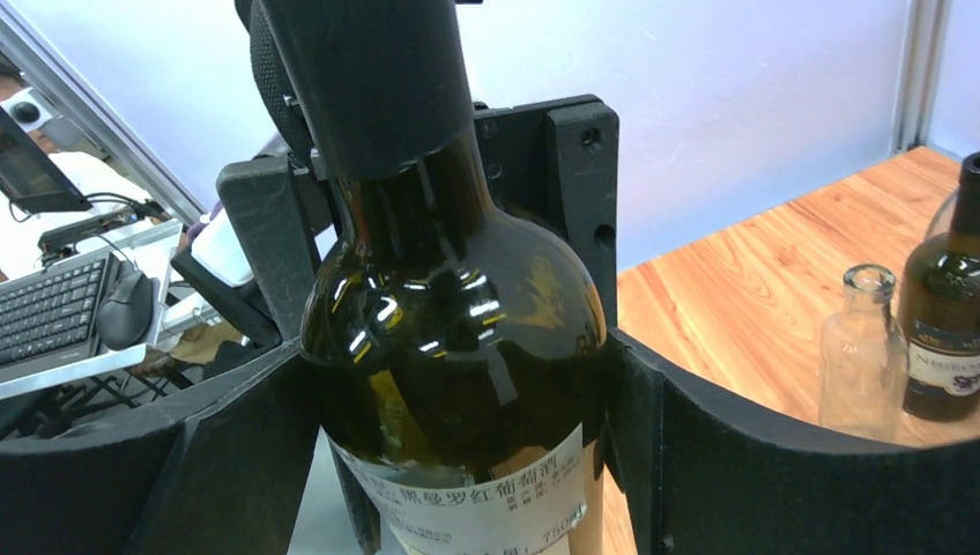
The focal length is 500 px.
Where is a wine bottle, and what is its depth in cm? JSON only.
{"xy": [454, 334], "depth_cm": 10.1}
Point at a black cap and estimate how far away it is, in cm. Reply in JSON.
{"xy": [369, 51], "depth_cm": 8.2}
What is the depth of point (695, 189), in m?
0.795
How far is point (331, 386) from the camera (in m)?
0.110
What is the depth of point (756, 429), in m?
0.074
